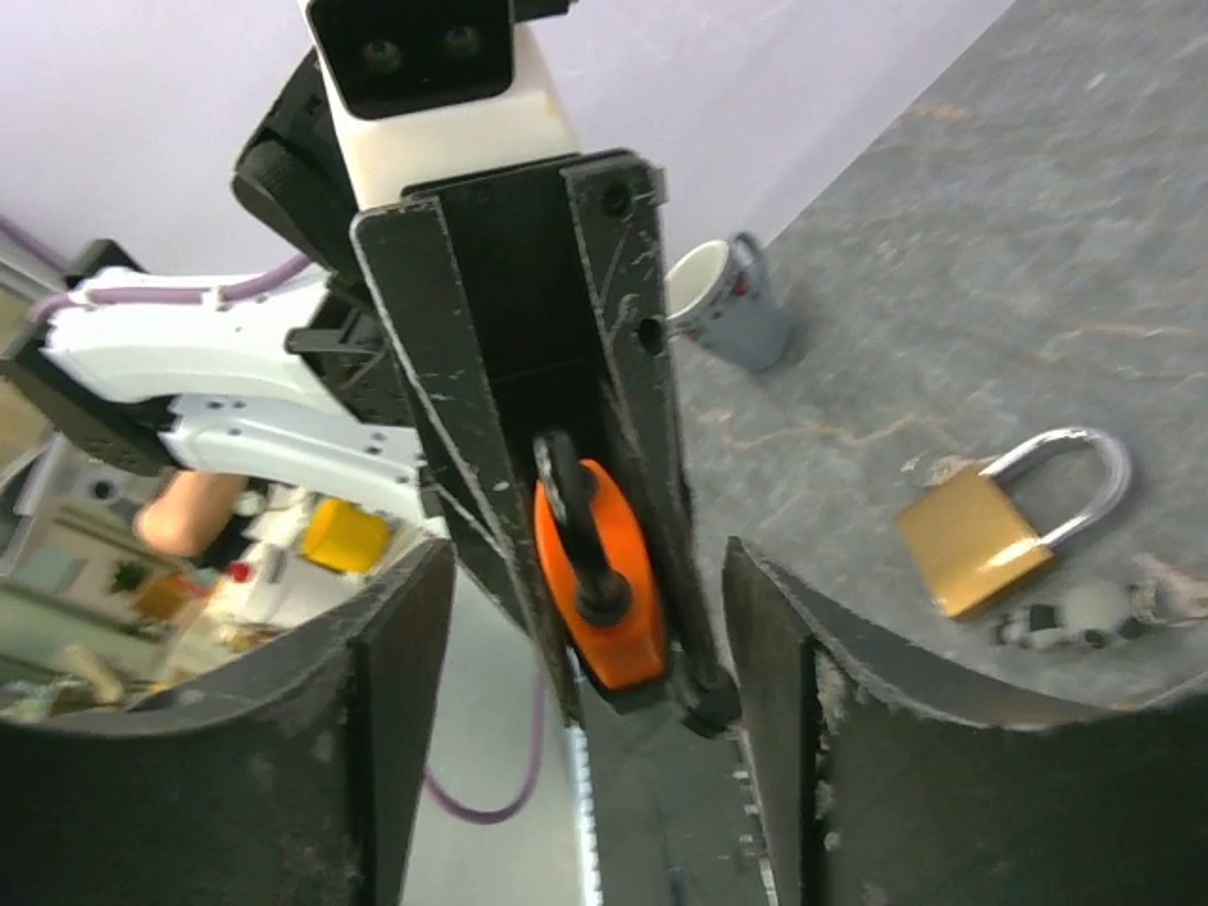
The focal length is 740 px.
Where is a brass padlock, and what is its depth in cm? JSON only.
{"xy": [971, 542], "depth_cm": 33.8}
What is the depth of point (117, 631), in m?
4.712
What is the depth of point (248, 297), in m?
0.354
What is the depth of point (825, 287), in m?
0.550
